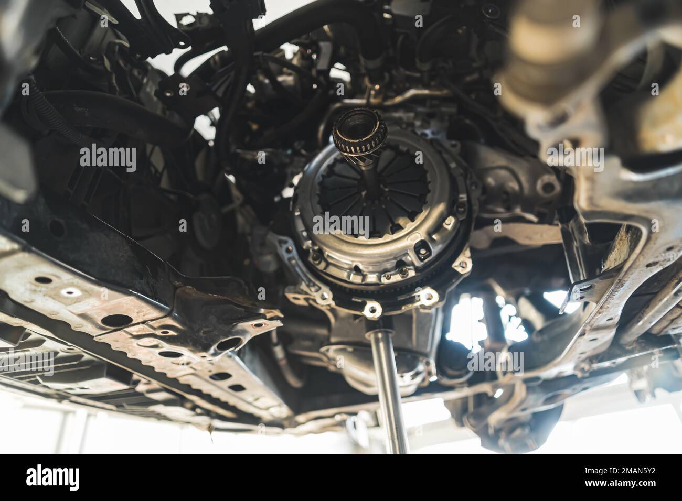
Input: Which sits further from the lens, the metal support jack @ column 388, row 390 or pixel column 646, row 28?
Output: The metal support jack @ column 388, row 390.
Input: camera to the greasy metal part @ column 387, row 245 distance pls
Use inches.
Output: Approx. 42.9 in.
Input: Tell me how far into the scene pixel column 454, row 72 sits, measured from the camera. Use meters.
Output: Approx. 1.226 m.
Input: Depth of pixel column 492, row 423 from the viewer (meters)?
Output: Approx. 1.410 m.
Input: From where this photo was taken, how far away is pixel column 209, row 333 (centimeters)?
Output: Approx. 103.0 cm.
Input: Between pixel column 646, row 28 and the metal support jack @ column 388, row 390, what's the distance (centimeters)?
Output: Approx. 61.0 cm.
